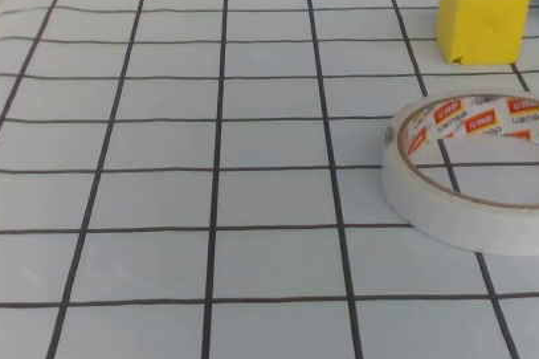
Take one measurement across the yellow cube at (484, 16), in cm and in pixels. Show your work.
Physical size: about 4.6 cm
Endpoints: (439, 16), (526, 16)
Size in the image = 526 - 439 = 87 px
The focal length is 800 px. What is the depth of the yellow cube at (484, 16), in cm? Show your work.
Distance = focal length * physical size / size in the image = 800 * 4.6 / 87 = 42.3 cm
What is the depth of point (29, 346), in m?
0.268
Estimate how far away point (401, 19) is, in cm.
47.5
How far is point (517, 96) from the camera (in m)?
0.361
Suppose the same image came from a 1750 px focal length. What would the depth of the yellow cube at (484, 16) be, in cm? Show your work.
Distance = focal length * physical size / size in the image = 1750 * 4.6 / 87 = 92.5 cm
